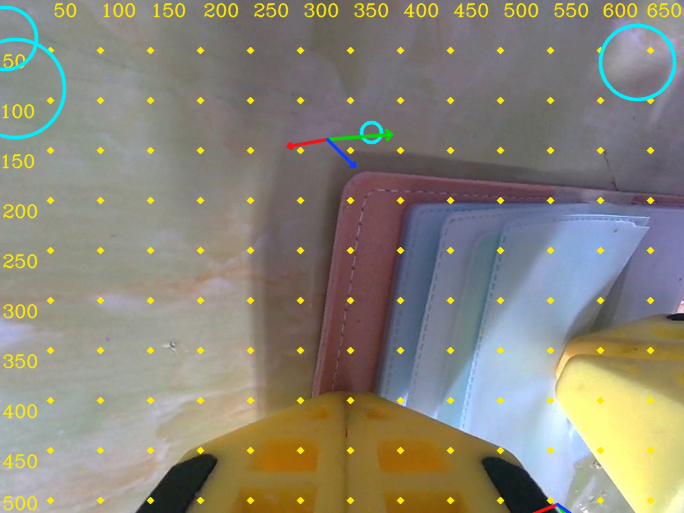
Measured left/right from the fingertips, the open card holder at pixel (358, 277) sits 2 mm right.
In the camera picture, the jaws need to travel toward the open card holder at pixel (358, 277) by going up.
